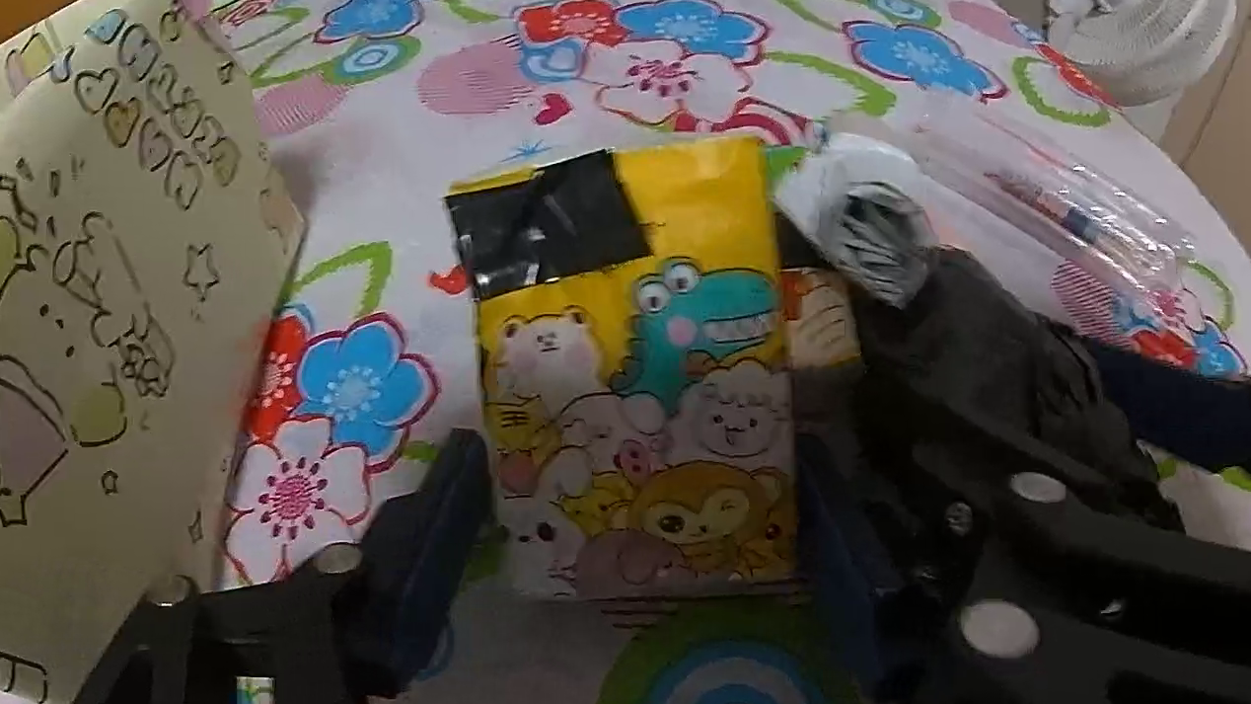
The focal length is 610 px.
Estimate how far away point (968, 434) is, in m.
0.077
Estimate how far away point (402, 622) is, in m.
0.066
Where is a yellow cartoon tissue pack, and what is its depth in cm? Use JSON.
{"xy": [625, 283], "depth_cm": 9.1}
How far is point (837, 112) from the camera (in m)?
0.213
